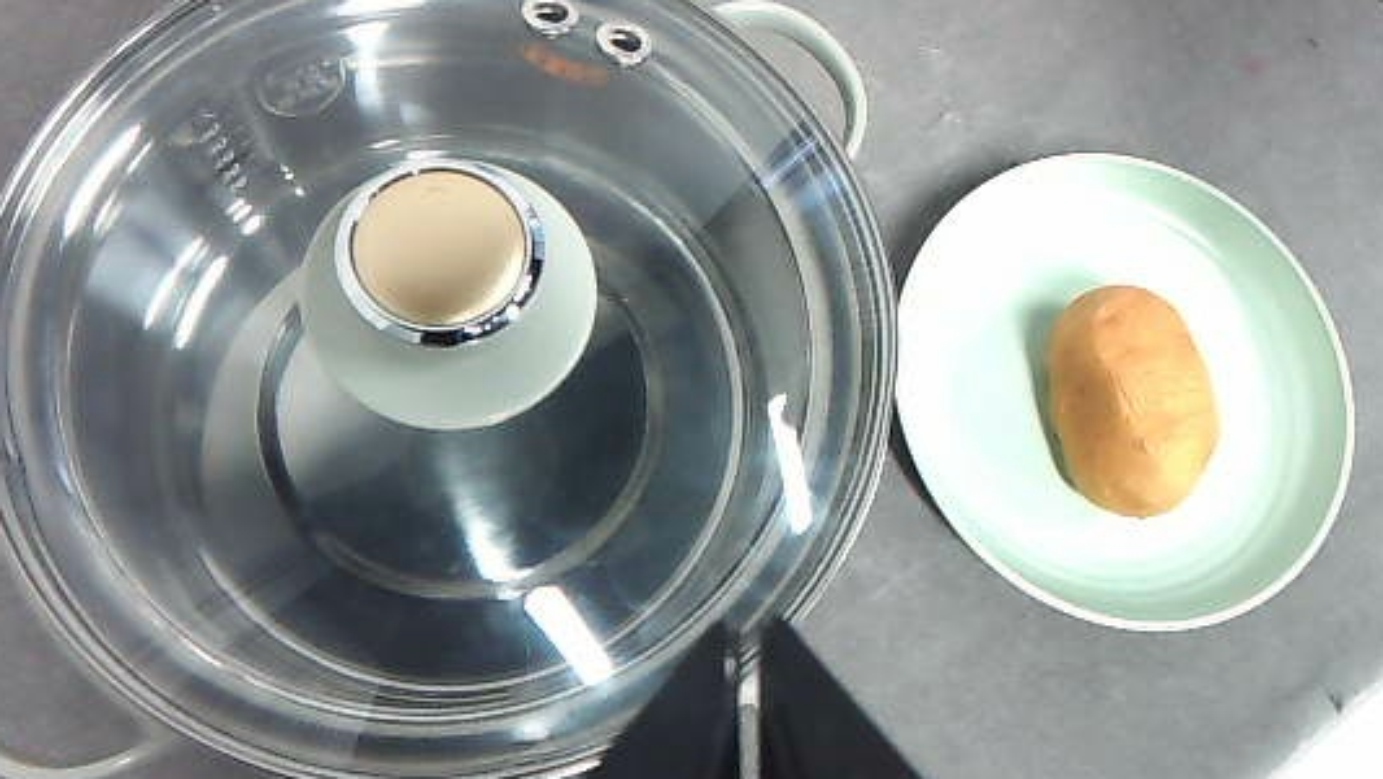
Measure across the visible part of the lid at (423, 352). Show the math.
True size ≈ 24.9 cm
Edges: (55, 619), (786, 90)
Size in pixels = √((786 − 55)² + (619 − 90)²) = 902 px
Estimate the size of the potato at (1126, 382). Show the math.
True size ≈ 9.1 cm
Edges: (1103, 290), (1159, 512)
Size in pixels = √((1159 − 1103)² + (512 − 290)²) = 229 px
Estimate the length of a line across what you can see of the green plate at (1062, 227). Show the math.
True size ≈ 20.9 cm
Edges: (1124, 157), (1124, 627)
Size in pixels = 627 − 157 = 470 px
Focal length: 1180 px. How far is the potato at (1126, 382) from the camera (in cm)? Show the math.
Depth = focal length × true size / size in pixels = 1180 × 9.1 / 229 = 46.9 cm
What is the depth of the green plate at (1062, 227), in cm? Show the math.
Depth = focal length × true size / size in pixels = 1180 × 20.9 / 470 = 52.5 cm
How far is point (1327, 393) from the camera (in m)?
0.52
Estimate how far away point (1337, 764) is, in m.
0.49
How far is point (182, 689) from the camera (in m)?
0.29
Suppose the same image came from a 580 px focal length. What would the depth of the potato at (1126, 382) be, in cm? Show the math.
Depth = focal length × true size / size in pixels = 580 × 9.1 / 229 = 23.0 cm
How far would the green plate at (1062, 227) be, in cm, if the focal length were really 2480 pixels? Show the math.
Depth = focal length × true size / size in pixels = 2480 × 20.9 / 470 = 110.3 cm
